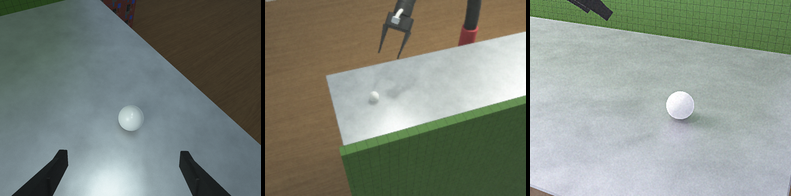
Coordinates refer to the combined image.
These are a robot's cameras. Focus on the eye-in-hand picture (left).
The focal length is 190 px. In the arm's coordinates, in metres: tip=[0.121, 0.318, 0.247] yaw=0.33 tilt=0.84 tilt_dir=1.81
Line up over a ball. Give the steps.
Ball: pixel (131, 118)
Going straight down, the gripper lands at: (111, 193)
Offset right in the picture ≈ 0.023 m
Offset up in the picture ≈ 0.101 m
Picture right, in the arm's axes = (cos(yaw), sin(yaw)) = (cos(0.33), sin(0.33)) = (0.946, 0.324)
Picture up, in the arm's axes = (-sin(yaw), cos(yaw)) = (-0.324, 0.946)
Move = offset right × picture right + offset up × picture up = 0.023 × (0.946, 0.324) + 0.101 × (-0.324, 0.946) = (-0.011, 0.103) m
New position = tip + move = (0.121, 0.318) + (-0.011, 0.103) = (0.110, 0.421) m
Length of the move = √((-0.011)² + 0.103²) = 0.104 m
Already lined up (within 0.02 m)? 0.104 ≥ 0.02, so no
